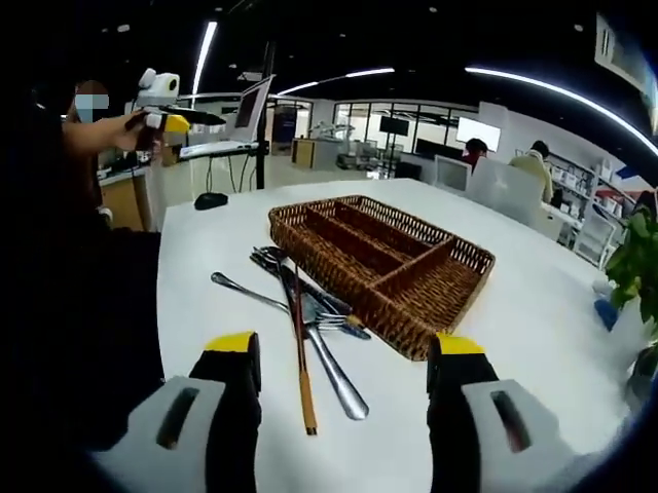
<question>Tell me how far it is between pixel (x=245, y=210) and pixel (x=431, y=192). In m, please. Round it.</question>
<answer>~0.79 meters</answer>
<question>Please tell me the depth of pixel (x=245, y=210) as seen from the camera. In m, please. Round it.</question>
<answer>~0.52 meters</answer>
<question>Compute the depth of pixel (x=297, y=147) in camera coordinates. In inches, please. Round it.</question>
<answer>~210 inches</answer>
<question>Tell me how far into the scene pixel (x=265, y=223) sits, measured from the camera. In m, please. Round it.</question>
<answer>~0.46 meters</answer>
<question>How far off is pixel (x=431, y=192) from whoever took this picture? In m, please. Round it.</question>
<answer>~0.93 meters</answer>
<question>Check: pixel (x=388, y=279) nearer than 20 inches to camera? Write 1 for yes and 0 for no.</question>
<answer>1</answer>
